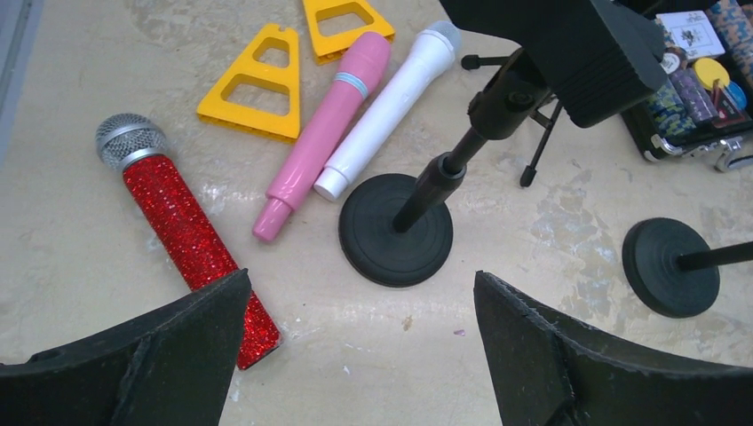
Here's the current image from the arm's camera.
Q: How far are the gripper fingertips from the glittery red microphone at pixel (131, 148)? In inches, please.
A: 9.9 inches in a straight line.
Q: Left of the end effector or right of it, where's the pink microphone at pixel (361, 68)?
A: Left, no doubt.
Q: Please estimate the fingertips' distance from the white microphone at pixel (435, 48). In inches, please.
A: About 12.6 inches.
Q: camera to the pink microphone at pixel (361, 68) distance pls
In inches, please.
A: Looks like 14.5 inches.
